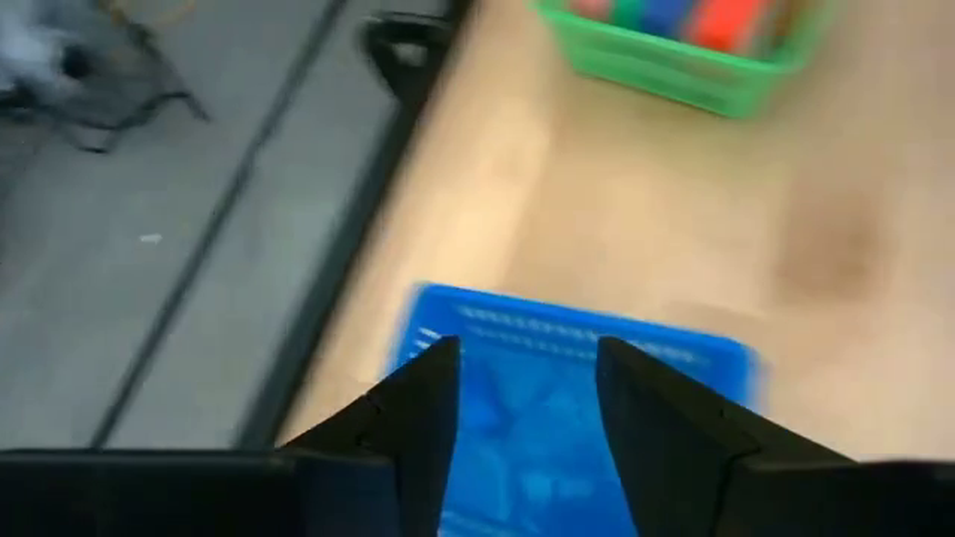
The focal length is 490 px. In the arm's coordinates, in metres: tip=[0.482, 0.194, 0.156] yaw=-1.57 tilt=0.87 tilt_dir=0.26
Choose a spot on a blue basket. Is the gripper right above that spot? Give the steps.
Blue basket: at (575, 394)
Going straight down, the gripper lands at: (593, 448)
Error right in the picture ≈ -0.007 m
Error up in the picture ≈ 0.027 m
Picture right, in the arm's axes = (cos(yaw), sin(yaw)) = (cos(-1.57), sin(-1.57)) = (0.001, -1.000)
Picture up, in the arm's axes = (-sin(yaw), cos(yaw)) = (1.000, 0.001)
Move = error right × picture right + error up × picture up = -0.007 × (0.001, -1.000) + 0.027 × (1.000, 0.001) = (0.027, 0.007) m
Target = tip + move = (0.482, 0.194) + (0.027, 0.007) = (0.509, 0.201) m
Distance to move = √(0.027² + 0.007²) = 0.028 m
Lined up (within 0.02 m)? 0.028 ≥ 0.02, so no
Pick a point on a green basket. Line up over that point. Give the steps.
Green basket: at (672, 67)
Going straight down, the gripper lands at: (593, 448)
Error right in the picture ≈ 0.069 m
Error up in the picture ≈ 0.197 m
Picture right, in the arm's axes = (cos(yaw), sin(yaw)) = (cos(-1.57), sin(-1.57)) = (0.001, -1.000)
Picture up, in the arm's axes = (-sin(yaw), cos(yaw)) = (1.000, 0.001)
Move = error right × picture right + error up × picture up = 0.069 × (0.001, -1.000) + 0.197 × (1.000, 0.001) = (0.197, -0.069) m
Target = tip + move = (0.482, 0.194) + (0.197, -0.069) = (0.679, 0.125) m
Distance to move = √(0.197² + (-0.069)²) = 0.209 m
Lined up before the move (within 0.02 m)? 0.209 ≥ 0.02, so no
